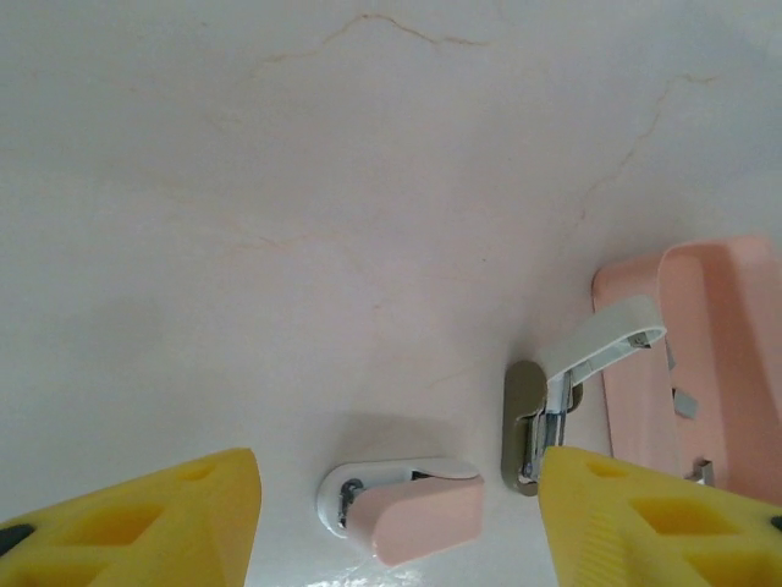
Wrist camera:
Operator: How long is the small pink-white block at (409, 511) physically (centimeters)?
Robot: 6.4 centimeters
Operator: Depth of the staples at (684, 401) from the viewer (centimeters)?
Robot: 30.1 centimeters
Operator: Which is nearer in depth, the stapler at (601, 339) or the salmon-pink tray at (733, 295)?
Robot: The stapler
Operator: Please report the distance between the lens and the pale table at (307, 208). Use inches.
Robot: 7.6 inches
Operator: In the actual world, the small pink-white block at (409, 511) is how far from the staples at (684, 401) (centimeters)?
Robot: 22.7 centimeters
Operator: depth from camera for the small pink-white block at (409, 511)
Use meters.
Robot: 0.163 meters
